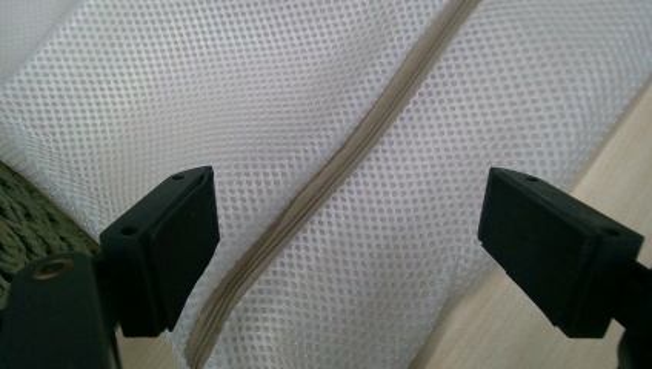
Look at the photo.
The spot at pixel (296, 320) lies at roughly 15 centimetres from the camera.
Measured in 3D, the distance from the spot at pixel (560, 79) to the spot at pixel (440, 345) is 13 centimetres.
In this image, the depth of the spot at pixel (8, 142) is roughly 18 centimetres.
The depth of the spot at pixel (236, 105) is 18 centimetres.
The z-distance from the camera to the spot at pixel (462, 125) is 16 centimetres.
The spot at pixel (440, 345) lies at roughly 14 centimetres from the camera.
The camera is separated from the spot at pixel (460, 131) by 16 centimetres.
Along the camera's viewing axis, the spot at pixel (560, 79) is 16 centimetres out.
